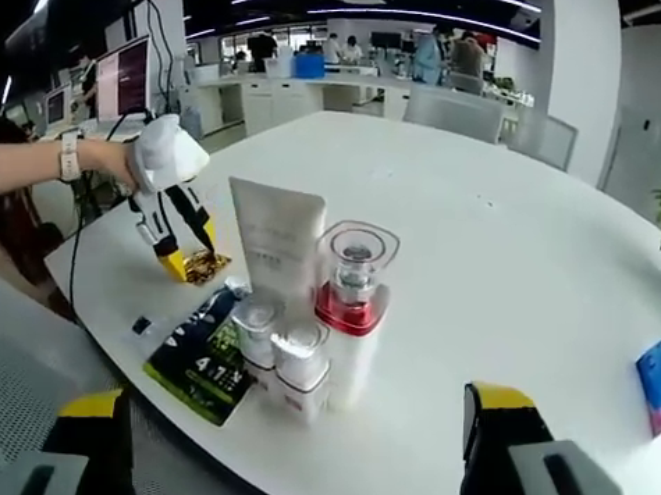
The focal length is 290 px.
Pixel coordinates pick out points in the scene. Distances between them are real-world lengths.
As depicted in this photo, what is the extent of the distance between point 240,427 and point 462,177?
671 mm

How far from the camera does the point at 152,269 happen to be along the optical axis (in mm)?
366

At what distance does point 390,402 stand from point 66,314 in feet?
1.562

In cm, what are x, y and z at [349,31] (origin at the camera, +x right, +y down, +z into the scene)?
(51.3, -422.8, 459.3)

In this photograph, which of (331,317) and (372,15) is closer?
(331,317)

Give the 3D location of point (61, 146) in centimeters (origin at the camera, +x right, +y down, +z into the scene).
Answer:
(-28.4, -11.7, 20.2)

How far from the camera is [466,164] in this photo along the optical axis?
2.371 ft

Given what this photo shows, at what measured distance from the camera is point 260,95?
2.719 metres

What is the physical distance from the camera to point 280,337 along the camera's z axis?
0.514ft

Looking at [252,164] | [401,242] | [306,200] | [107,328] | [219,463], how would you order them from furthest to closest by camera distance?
[252,164]
[401,242]
[107,328]
[219,463]
[306,200]

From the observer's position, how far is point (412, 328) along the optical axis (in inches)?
11.86

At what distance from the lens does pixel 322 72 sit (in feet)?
8.615

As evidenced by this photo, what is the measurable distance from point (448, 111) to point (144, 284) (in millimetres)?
1216

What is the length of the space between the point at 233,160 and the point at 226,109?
11.420ft

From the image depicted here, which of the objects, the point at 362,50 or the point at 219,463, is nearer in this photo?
the point at 219,463

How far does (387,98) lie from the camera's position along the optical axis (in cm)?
221.2

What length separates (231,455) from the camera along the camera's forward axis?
0.186 meters

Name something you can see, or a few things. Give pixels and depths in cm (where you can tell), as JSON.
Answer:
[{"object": "white tube", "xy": [277, 246], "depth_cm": 16.1}, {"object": "mesh chair", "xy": [21, 387]}, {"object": "gold sachet", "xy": [205, 263], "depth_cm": 37.6}]
